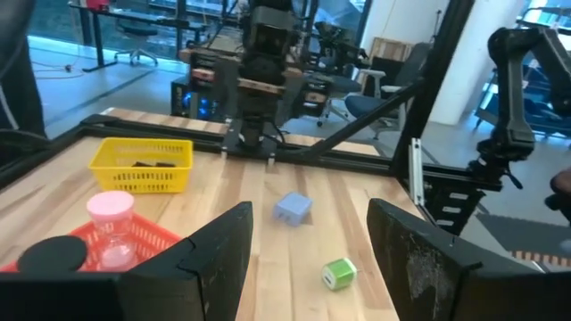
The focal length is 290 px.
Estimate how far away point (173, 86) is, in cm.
234.6
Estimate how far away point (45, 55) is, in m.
3.82
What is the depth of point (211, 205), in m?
0.49
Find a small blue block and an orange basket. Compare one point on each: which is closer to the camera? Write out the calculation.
Small blue block: pixel (292, 208), depth ≈ 47.8 cm
Orange basket: pixel (153, 239), depth ≈ 34.6 cm
Compare the depths: 34.6 < 47.8
Closer to the camera: orange basket
